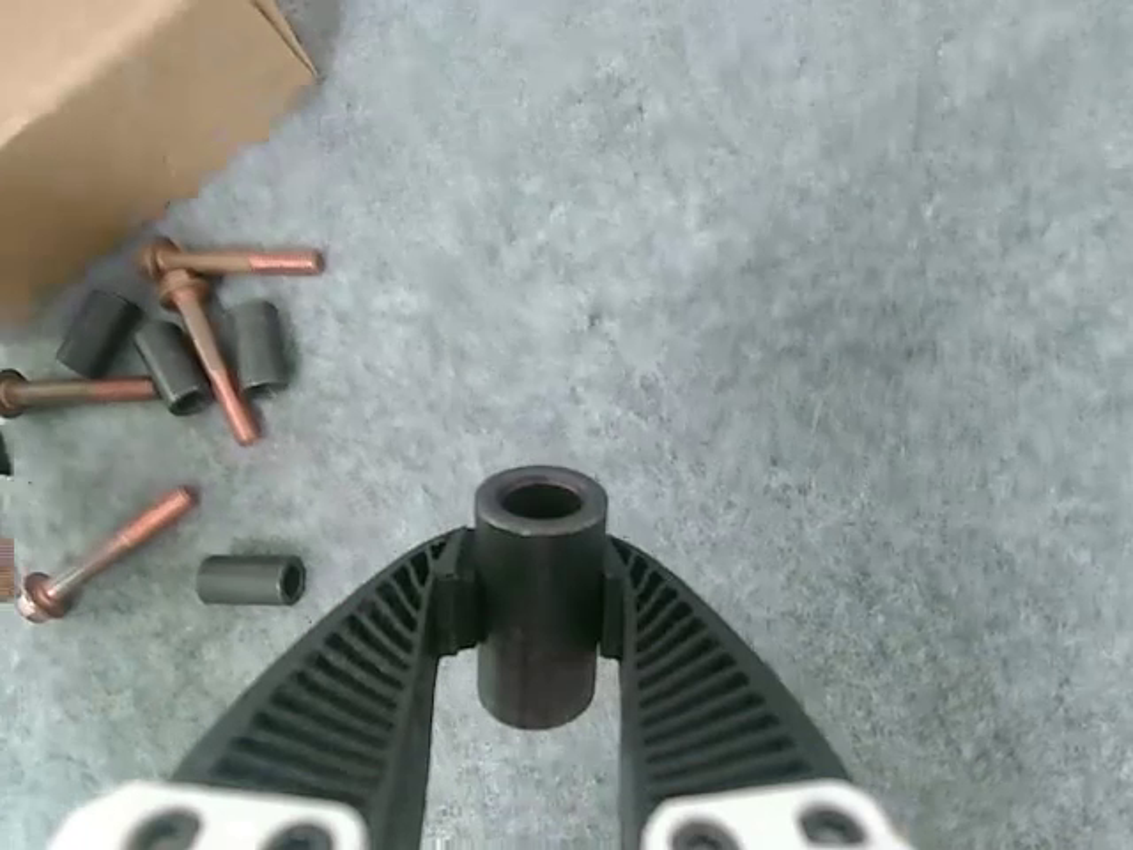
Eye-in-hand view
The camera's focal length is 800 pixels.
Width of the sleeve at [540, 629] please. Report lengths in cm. 2.0
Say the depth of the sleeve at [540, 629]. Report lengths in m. 0.122
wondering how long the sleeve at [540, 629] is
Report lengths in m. 0.043
